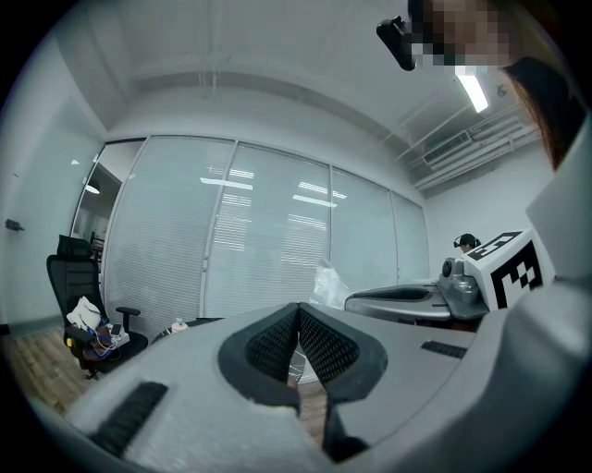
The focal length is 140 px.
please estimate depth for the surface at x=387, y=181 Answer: 1.85m
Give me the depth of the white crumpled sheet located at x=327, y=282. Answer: 0.17m
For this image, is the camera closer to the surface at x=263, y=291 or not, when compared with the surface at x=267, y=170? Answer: yes
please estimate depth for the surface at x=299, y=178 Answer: 1.38m
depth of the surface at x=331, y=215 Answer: 1.41m
